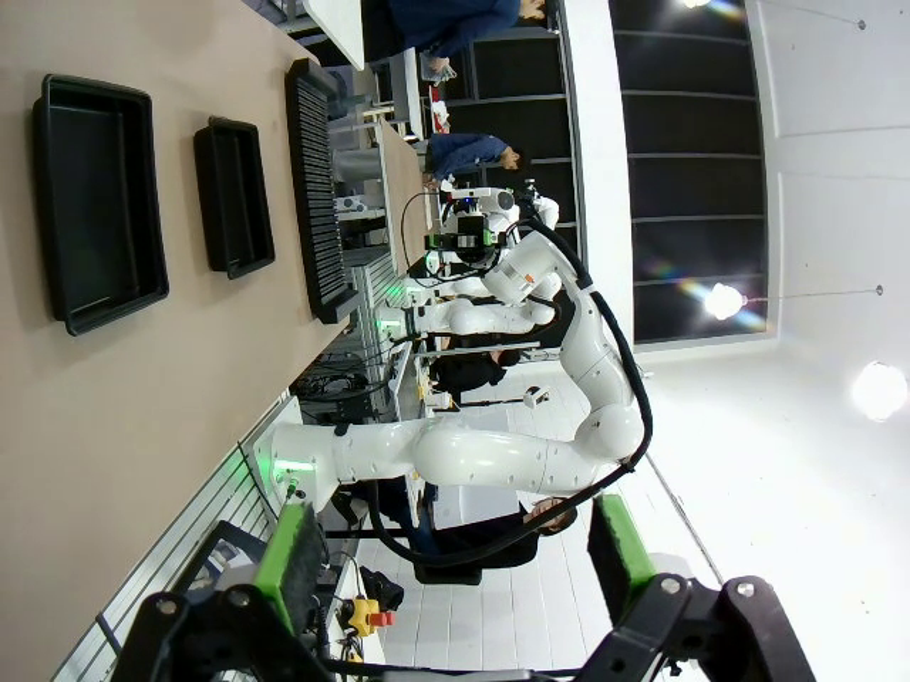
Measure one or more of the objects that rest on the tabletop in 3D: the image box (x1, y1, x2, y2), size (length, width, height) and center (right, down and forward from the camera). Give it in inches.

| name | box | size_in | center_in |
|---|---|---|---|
| black plastic tray | [33, 75, 169, 335] | [7.4, 5.1, 1.1] | [-11.1, -4.4, 12.6] |

